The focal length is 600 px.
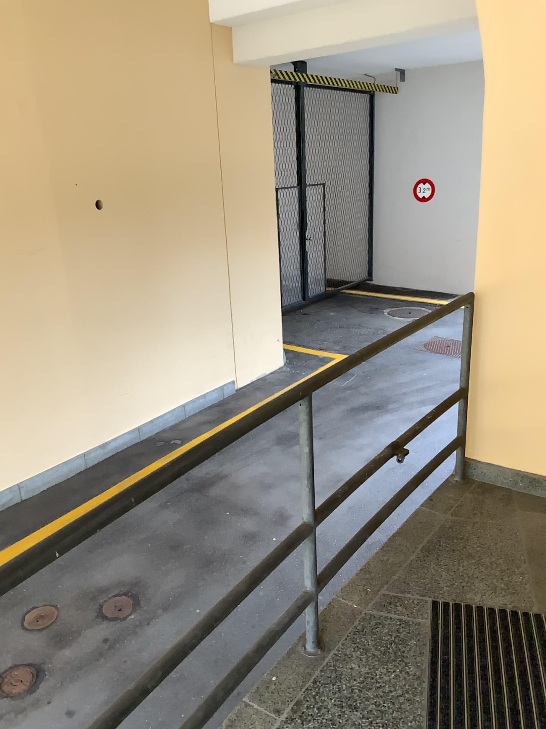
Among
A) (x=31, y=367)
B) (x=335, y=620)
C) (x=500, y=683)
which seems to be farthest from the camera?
(x=31, y=367)

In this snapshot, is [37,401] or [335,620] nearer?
[335,620]

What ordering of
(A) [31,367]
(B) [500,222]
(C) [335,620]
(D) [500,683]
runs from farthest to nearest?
1. (A) [31,367]
2. (B) [500,222]
3. (C) [335,620]
4. (D) [500,683]

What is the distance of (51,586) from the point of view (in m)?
3.77

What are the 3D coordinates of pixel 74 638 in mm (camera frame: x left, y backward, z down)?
(1085, -3318, 1542)

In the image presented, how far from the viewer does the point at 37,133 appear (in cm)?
445

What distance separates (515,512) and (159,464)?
2.00 metres

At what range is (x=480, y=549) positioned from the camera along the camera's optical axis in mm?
2457

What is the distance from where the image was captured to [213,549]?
4008mm

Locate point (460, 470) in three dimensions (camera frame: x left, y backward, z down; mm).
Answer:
(-944, -3023, 566)

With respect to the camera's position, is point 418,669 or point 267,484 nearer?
point 418,669

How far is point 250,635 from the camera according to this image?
2.94 m

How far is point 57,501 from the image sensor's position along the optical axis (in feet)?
15.8

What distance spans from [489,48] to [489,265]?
0.88 meters

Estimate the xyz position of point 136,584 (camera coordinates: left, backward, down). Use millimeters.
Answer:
(836, -3736, 1402)

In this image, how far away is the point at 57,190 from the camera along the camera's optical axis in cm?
464

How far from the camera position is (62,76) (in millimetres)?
4516

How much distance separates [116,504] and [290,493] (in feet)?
11.8

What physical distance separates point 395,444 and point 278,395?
0.90 meters

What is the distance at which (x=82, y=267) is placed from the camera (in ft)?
16.2

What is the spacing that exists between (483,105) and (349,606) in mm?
2080

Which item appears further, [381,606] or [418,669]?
[381,606]

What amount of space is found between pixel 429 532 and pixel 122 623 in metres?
1.88
